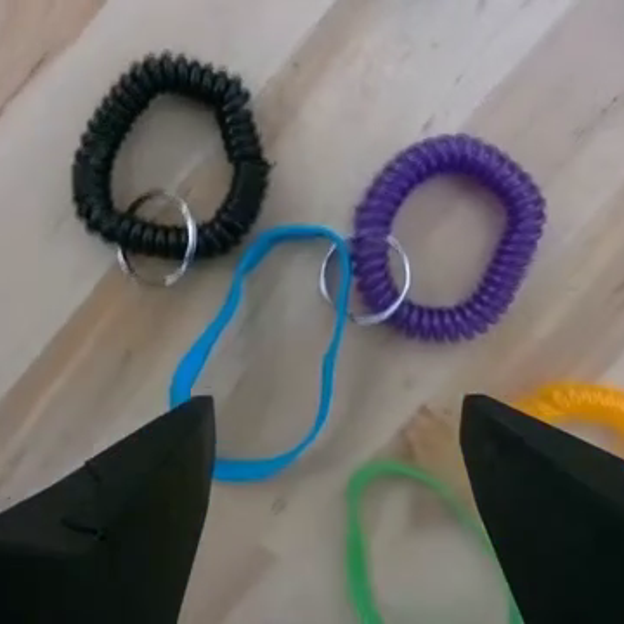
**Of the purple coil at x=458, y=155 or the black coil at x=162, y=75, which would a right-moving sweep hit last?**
the purple coil

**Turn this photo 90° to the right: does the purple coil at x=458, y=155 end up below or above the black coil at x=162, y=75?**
below

